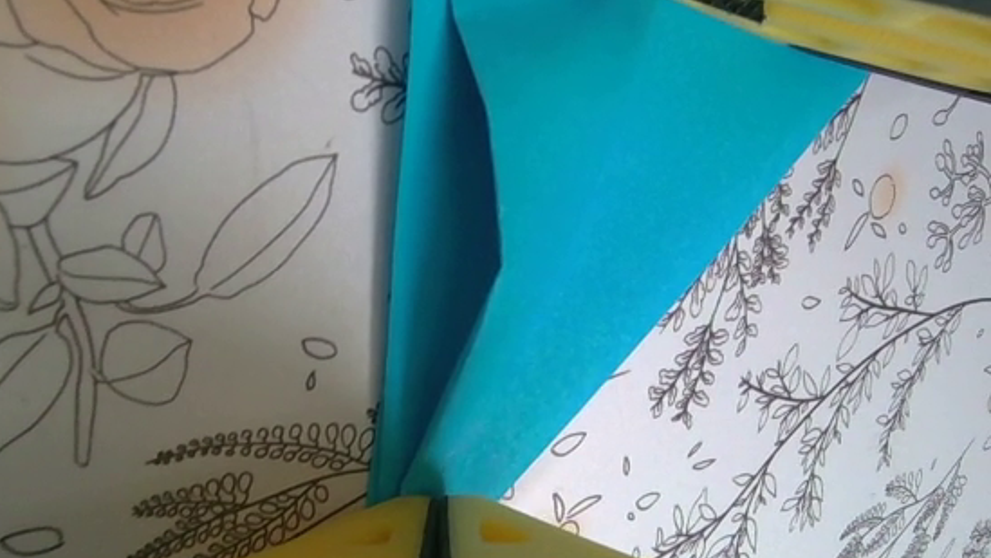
Are my finger tips less than 0.047 m off from the blue paper sheet at pixel (648, 121)? Return a boolean. False
